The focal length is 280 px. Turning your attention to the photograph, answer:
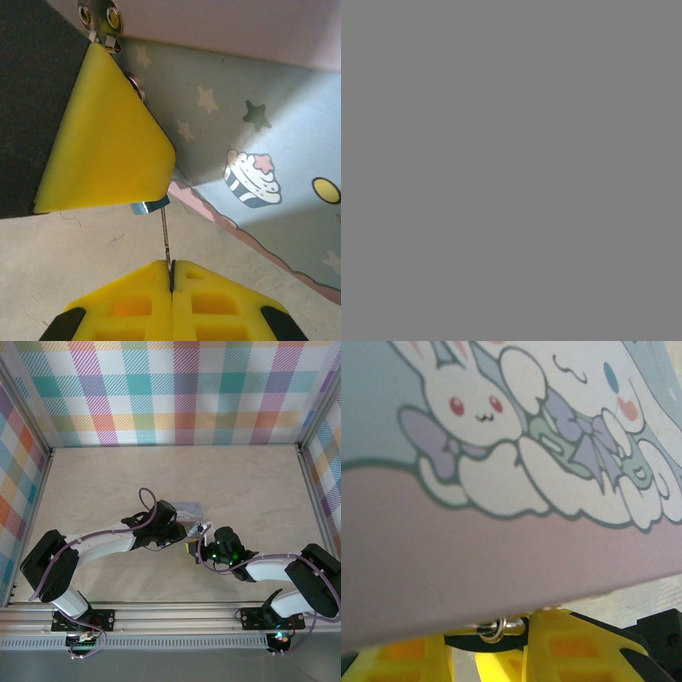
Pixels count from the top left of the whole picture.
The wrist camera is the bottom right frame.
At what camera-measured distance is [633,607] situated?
364mm

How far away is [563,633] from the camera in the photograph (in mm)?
74

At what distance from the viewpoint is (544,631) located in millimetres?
75

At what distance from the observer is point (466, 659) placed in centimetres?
19.3

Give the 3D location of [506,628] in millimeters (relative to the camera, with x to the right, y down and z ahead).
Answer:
(-1, 35, 83)

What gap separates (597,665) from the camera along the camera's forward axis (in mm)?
65

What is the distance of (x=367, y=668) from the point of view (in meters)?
0.06

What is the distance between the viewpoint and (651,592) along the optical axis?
0.40 meters

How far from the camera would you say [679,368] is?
0.33m

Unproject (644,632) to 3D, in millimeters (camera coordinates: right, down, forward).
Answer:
(69, 63, 153)

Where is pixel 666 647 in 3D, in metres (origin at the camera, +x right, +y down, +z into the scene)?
(0.074, 0.065, 0.141)

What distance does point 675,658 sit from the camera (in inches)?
5.33
